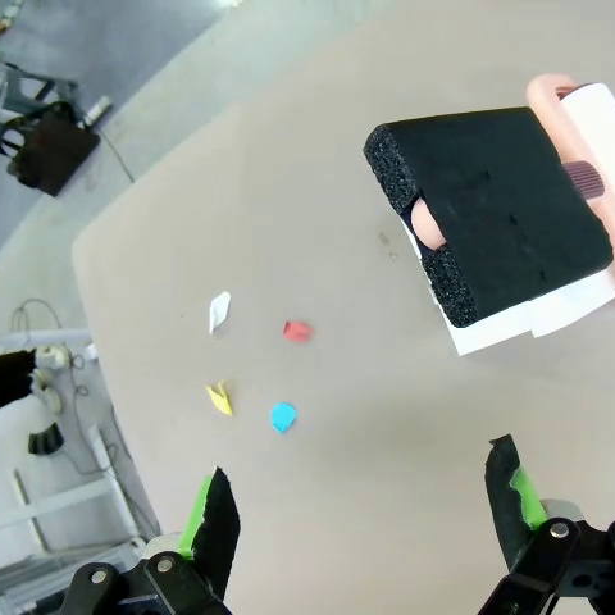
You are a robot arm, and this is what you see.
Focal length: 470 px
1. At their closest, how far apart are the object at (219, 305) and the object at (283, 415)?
3 in
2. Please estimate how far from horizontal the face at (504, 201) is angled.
42°
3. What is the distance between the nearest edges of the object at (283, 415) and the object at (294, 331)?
2 in
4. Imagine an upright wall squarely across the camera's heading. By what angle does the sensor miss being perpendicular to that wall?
26°
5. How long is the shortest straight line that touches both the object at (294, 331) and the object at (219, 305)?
2 in
